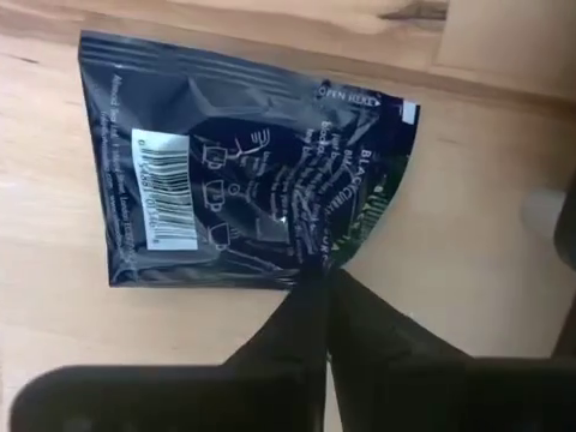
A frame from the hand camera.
the spot at pixel (117, 352) ↔ the dark navy tea sachet at (234, 169) distance (m)	0.07
the dark navy tea sachet at (234, 169) camera distance (m)	0.09
range the spot at pixel (139, 131) to the spot at pixel (503, 192) (m)	0.09
the spot at pixel (101, 118) vs the spot at pixel (117, 352) closest	spot at pixel (101, 118)
the spot at pixel (471, 264) ↔ the spot at pixel (109, 192) distance (m)	0.09
the spot at pixel (139, 131) depth value (m)	0.08
lens-to-spot at pixel (503, 192) distance (m)	0.10
the spot at pixel (109, 192) depth (from camera) (m)	0.09
